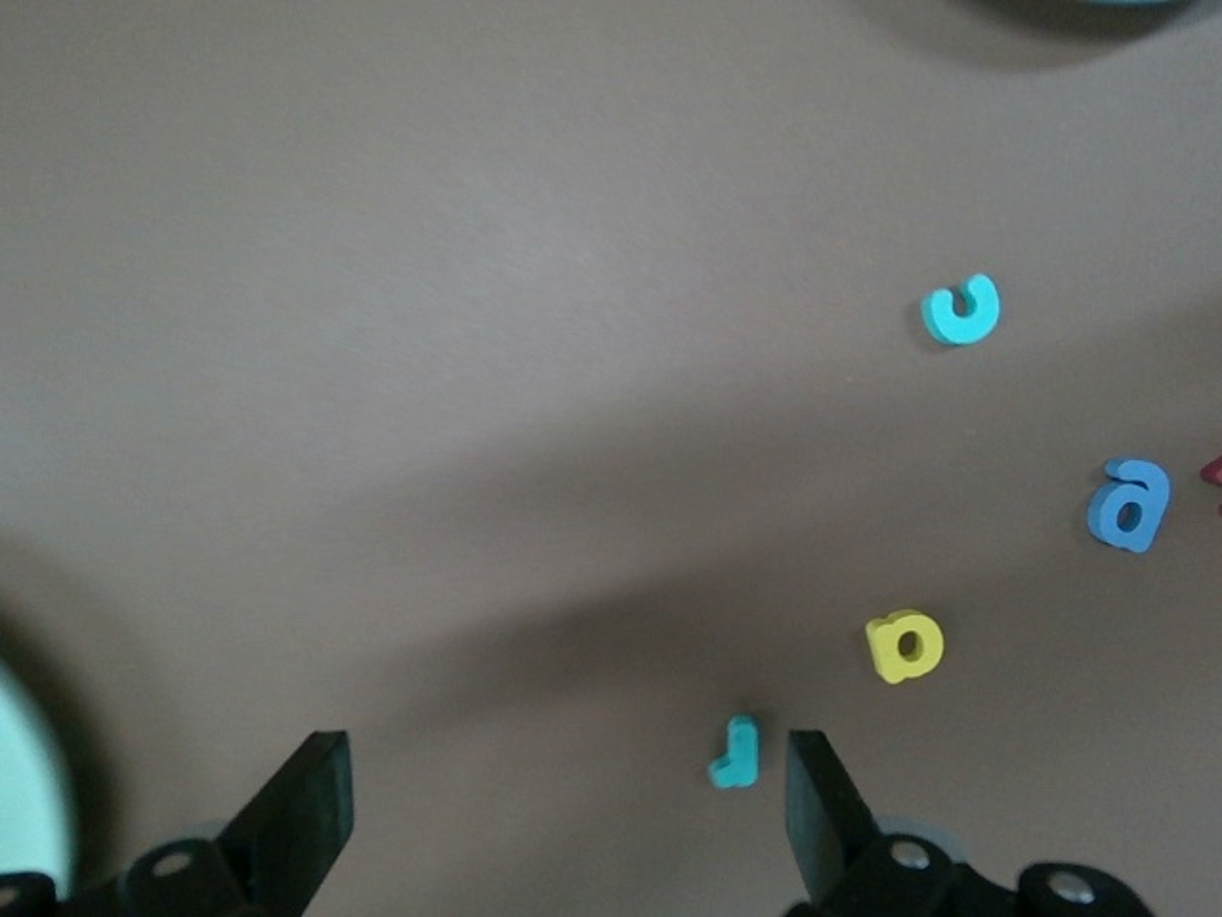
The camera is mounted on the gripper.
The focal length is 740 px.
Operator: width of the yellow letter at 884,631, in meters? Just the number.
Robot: 0.028
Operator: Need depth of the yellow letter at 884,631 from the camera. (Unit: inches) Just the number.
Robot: 10.8
